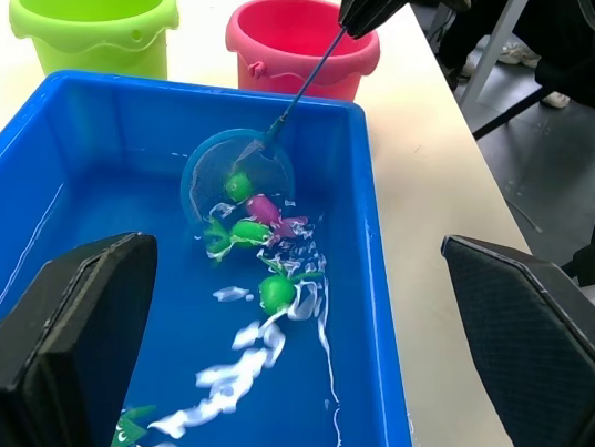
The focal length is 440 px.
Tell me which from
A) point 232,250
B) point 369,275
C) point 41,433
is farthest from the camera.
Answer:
point 232,250

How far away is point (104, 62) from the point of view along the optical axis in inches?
11.01

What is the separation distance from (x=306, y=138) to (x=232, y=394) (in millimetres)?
146

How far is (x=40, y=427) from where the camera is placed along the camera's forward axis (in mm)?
53

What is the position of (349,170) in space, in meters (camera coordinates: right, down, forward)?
(0.026, -0.027, 0.222)

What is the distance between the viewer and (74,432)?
5.9 cm

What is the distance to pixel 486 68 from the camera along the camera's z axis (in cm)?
124.8

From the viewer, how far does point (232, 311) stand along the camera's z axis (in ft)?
0.722

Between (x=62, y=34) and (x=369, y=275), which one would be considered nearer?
(x=369, y=275)

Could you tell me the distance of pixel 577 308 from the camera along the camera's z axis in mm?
64

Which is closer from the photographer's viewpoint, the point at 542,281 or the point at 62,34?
the point at 542,281

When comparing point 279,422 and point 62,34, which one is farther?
point 62,34

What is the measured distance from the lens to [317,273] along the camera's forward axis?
0.241 metres

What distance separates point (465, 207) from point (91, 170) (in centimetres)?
26.3

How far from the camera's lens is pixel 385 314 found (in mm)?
165

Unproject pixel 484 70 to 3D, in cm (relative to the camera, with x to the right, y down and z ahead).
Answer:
(53.4, -43.7, 125.6)

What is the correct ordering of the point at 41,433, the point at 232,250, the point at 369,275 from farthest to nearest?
1. the point at 232,250
2. the point at 369,275
3. the point at 41,433

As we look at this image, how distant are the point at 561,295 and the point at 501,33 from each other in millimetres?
1298

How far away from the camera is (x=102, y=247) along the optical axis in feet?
0.246

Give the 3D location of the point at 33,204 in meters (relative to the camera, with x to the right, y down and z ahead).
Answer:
(-0.141, -0.010, 0.228)

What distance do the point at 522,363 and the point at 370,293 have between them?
0.102 metres

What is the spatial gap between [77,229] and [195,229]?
0.237 feet

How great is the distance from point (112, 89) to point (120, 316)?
214 mm
